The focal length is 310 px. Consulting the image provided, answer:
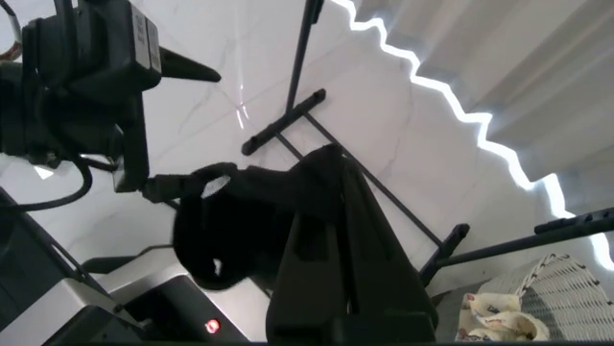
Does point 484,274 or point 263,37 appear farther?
point 263,37

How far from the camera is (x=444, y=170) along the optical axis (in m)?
1.19

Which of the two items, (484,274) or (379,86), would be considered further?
(379,86)

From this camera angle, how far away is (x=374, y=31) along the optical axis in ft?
4.41

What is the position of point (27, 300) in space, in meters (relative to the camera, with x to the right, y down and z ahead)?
(-0.368, 0.171, 0.402)

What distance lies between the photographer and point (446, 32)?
1.06 metres

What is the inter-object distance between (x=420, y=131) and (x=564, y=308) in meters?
0.73

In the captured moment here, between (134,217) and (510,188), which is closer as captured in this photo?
(134,217)

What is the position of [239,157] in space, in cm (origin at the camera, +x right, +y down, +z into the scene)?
(-22.8, -4.9, 107.3)

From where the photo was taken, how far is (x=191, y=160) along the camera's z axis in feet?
3.42

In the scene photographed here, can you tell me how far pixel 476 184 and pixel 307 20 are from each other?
88.6 centimetres

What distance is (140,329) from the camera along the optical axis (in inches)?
17.78

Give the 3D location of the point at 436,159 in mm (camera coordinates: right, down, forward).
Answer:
(512, -47, 1201)

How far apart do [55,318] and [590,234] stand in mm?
857

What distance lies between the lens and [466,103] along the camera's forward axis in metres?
1.20

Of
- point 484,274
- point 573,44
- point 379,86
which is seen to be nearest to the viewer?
point 573,44

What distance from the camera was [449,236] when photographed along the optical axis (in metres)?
1.08

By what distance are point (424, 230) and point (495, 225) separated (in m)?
0.28

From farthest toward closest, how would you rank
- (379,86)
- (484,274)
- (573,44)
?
1. (379,86)
2. (484,274)
3. (573,44)

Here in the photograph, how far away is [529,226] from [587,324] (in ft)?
1.81

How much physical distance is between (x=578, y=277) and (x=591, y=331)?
4.68 inches

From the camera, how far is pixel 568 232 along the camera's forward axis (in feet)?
1.90

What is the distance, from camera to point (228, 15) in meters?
1.30
